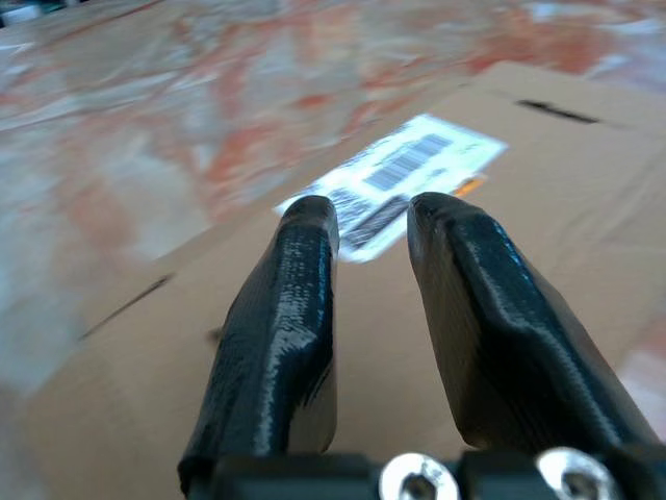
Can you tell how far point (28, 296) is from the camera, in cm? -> Its depth is about 16.3 centimeters.
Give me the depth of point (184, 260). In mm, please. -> Around 160 millimeters.
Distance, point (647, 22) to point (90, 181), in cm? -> 41.0 centimeters
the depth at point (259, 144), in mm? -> Point (259, 144) sits about 236 millimeters away.
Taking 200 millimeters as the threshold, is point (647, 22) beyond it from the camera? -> Yep
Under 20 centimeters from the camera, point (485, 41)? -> Nope
